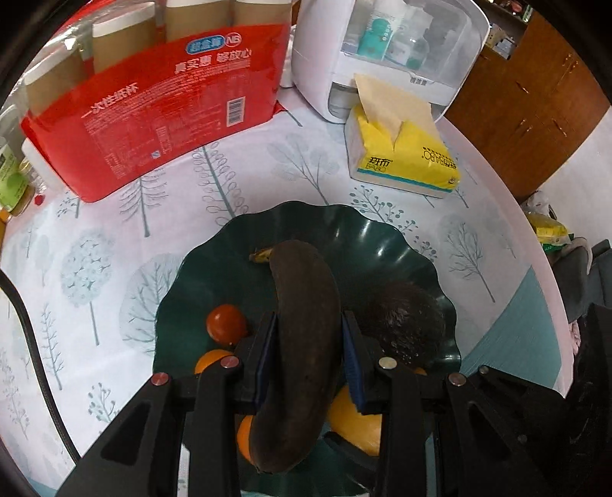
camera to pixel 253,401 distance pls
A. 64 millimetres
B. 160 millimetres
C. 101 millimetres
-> A. 64 millimetres
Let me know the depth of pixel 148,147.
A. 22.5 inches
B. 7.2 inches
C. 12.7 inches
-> B. 7.2 inches
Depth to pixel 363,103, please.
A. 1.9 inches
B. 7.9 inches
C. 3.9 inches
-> B. 7.9 inches
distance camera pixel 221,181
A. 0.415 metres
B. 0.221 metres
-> B. 0.221 metres
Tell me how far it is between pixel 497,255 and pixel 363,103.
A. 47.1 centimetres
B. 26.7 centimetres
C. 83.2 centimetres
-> B. 26.7 centimetres
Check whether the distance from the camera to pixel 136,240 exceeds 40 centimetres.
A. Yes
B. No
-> B. No
